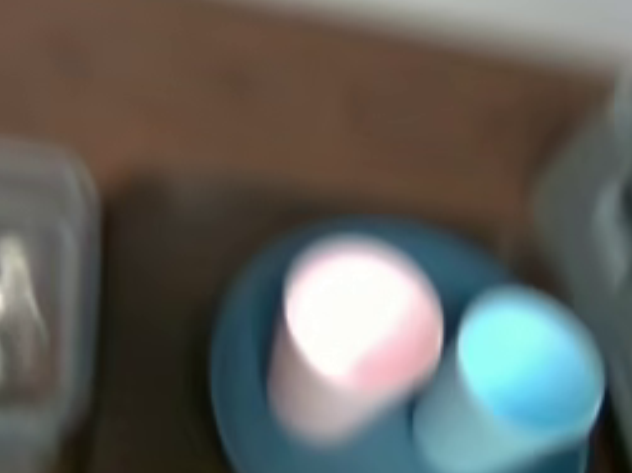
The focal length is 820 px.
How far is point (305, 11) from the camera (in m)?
0.610
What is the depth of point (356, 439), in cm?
43.6
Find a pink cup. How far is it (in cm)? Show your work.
Location: (356, 353)
Opposite edges: (279, 328), (437, 360)
Size in the image = √((437 - 279)² + (360 - 328)²) = 161 px
Actual size ≈ 7.4 cm
Distance from the camera = focal length · actual size / size in the image = 820 · 7.4 / 161 = 37.7 cm
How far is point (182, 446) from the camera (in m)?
0.414
